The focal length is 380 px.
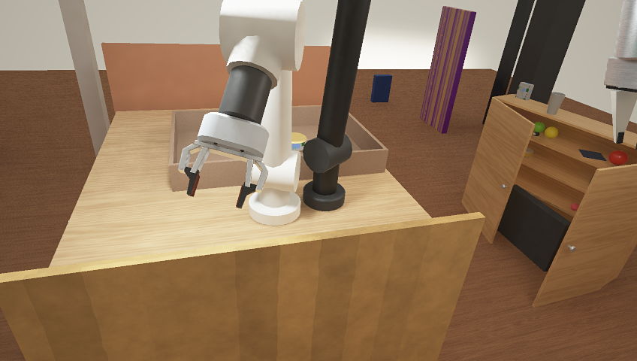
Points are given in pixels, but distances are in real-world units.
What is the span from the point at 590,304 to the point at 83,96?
3.006 m

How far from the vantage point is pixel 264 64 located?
0.502 metres

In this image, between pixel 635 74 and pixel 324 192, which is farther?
pixel 324 192

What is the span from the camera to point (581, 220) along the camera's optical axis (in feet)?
5.268

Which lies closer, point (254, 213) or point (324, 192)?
point (254, 213)

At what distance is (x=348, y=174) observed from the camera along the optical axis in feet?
3.662

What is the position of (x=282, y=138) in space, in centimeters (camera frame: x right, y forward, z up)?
(-7.5, 79.3, 8.6)

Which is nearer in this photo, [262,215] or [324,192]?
[262,215]

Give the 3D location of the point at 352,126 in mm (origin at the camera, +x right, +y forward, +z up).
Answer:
(119, 1333, 187)

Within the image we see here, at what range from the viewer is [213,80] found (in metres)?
1.509

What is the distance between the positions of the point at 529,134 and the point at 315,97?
1109mm

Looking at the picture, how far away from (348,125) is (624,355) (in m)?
1.548

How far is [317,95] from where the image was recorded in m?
1.666

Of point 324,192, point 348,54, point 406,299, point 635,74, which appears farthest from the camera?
point 324,192

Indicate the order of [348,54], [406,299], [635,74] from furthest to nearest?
1. [406,299]
2. [348,54]
3. [635,74]

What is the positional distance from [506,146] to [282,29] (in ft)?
6.387

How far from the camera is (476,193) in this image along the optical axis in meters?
2.436

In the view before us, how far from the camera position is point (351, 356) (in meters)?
0.891

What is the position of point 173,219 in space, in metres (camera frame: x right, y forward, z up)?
(-0.333, 0.880, -0.089)

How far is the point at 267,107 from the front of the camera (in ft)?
2.450

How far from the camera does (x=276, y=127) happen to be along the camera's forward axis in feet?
2.534

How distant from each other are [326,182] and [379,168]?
268 mm

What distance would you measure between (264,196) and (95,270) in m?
0.378
